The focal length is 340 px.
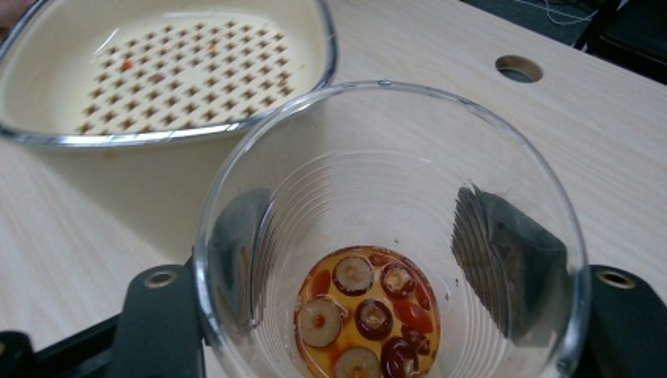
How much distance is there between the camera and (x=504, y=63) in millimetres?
388

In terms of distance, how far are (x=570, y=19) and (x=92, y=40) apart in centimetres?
211.4

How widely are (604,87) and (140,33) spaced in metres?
0.429

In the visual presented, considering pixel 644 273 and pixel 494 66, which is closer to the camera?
pixel 644 273

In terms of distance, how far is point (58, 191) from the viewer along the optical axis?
0.848 ft

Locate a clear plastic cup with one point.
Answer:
(389, 237)

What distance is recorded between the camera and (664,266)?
9.38 inches

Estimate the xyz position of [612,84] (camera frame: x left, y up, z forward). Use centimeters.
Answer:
(-29.6, 11.1, 35.7)

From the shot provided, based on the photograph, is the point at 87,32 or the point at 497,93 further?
the point at 497,93

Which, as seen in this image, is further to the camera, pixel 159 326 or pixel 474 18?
pixel 474 18

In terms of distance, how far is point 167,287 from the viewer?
0.220 feet

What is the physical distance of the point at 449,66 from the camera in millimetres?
365

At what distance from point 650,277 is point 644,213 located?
0.189 feet

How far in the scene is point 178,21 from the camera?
0.215 m

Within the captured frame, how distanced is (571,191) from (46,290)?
385 millimetres

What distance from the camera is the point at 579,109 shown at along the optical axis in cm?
33.2

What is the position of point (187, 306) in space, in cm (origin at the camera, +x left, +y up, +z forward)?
(2.6, -2.1, 6.2)

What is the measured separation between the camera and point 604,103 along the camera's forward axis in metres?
0.339
